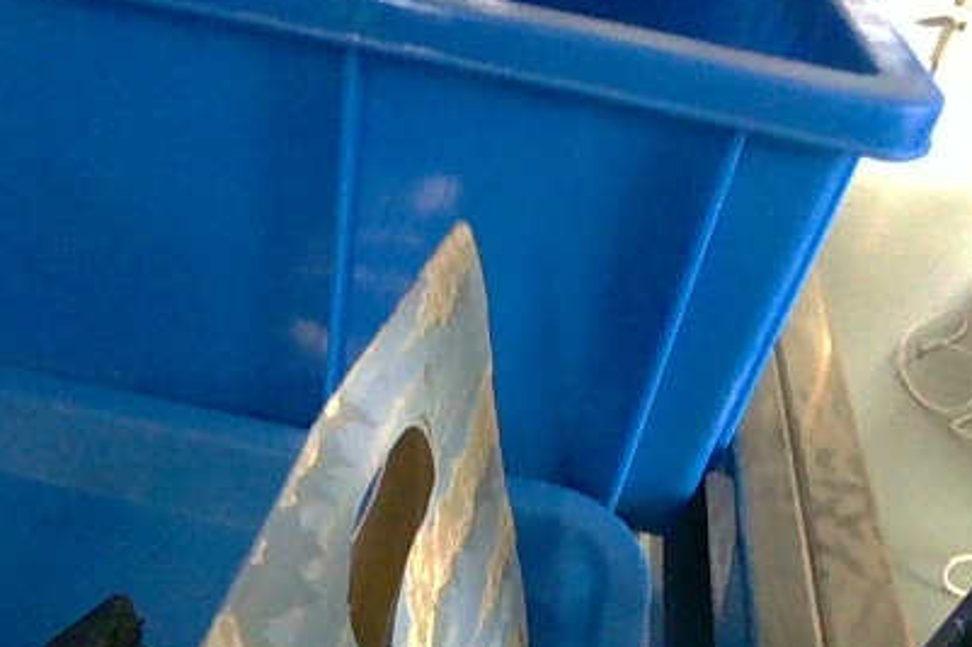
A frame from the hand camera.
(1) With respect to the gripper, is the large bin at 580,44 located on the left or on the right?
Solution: My answer: right.
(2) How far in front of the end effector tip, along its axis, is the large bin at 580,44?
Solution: Close to 17cm.
